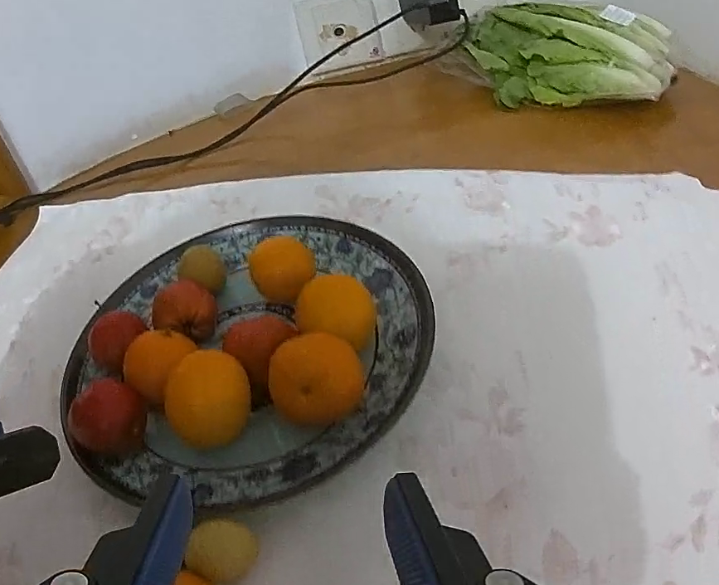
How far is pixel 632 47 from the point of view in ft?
1.233

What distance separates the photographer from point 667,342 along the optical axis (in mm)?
202

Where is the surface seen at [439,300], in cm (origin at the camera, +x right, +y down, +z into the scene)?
(3.8, 0.4, 24.5)

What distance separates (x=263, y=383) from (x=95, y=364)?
0.098m

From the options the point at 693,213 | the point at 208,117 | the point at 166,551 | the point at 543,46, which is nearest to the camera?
the point at 166,551

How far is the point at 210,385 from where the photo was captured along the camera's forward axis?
0.579 ft

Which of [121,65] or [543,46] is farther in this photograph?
[121,65]

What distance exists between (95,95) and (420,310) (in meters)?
0.435

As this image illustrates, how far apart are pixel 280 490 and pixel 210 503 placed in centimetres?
2.8

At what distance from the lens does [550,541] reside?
15.1 centimetres

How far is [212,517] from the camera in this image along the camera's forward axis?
0.157m

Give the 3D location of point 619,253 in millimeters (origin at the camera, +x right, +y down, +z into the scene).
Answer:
(139, -24, 248)

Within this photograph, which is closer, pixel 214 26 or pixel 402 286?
pixel 402 286

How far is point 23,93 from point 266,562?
0.500 meters

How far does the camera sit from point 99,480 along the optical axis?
170mm

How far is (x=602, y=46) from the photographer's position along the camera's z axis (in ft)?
1.260

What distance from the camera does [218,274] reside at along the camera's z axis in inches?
9.95

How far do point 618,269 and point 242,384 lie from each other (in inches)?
7.54

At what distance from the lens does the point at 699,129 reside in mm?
368

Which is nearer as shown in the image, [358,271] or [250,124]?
[358,271]

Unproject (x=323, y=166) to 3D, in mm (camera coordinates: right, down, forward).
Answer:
(-25, -95, 378)

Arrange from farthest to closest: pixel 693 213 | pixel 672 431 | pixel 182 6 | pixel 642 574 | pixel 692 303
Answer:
pixel 182 6 → pixel 693 213 → pixel 692 303 → pixel 672 431 → pixel 642 574

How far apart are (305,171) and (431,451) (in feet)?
0.828
